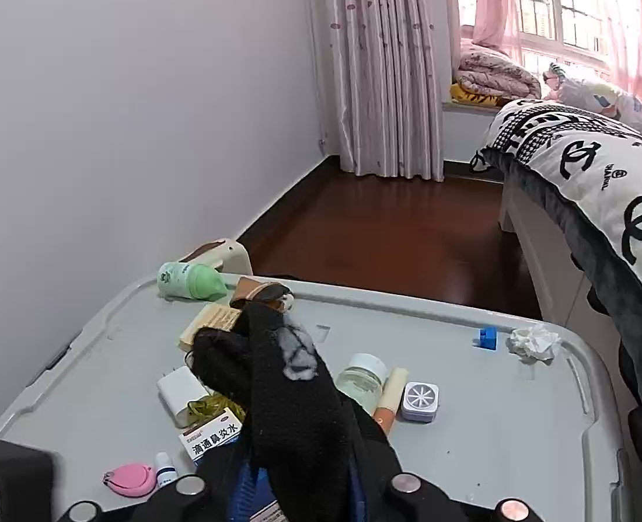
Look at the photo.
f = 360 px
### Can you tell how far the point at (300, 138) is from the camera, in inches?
Roughly 66.7 in.

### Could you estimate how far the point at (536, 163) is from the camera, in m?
Looks like 0.621 m.

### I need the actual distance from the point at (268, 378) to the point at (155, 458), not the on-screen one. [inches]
Around 9.2 in, point to point.

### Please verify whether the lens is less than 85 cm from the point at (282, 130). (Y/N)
N.

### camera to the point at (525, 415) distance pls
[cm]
Roughly 26.2 cm.

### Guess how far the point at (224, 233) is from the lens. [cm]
Roughly 116.5 cm from the viewpoint.

